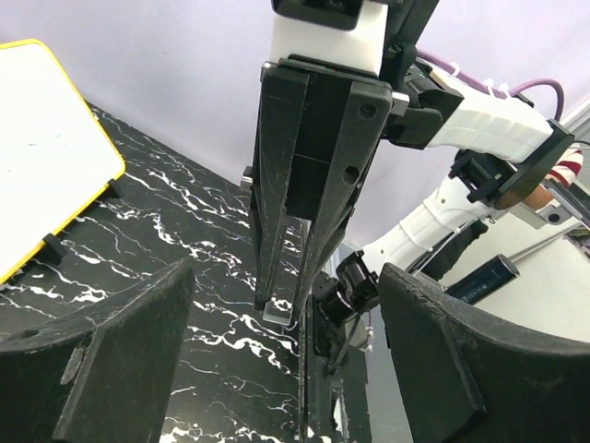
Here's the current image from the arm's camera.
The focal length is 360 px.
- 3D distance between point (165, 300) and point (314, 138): 12.8cm
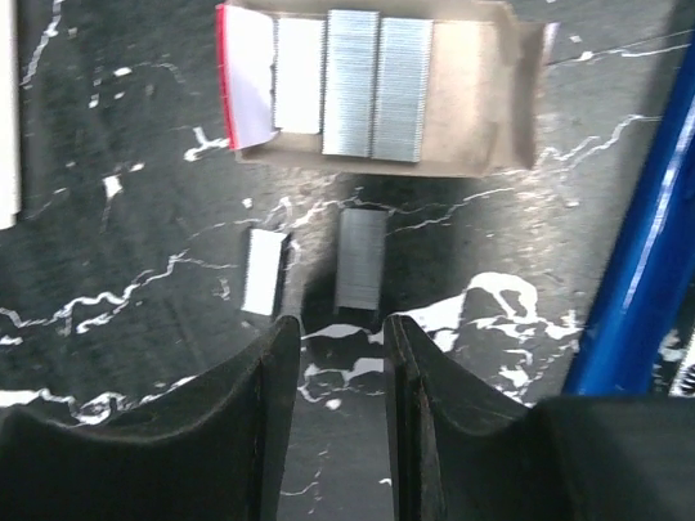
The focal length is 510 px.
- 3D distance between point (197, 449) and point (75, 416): 15.4cm
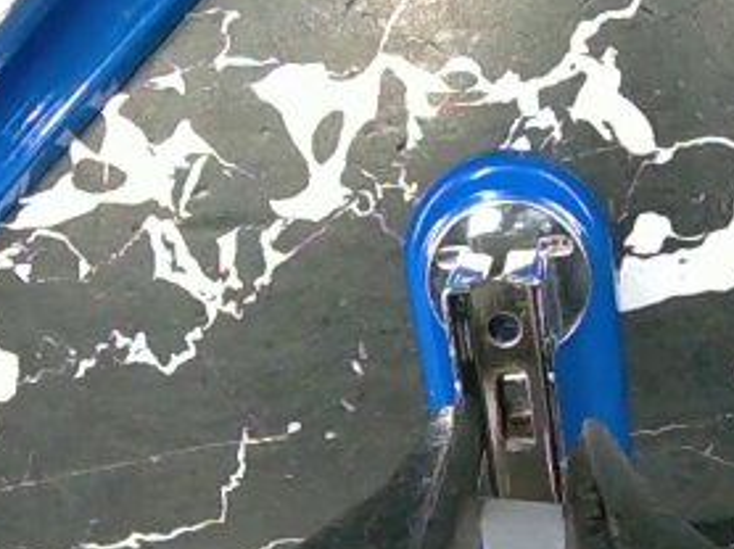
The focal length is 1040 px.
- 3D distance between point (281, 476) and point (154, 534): 3.0cm
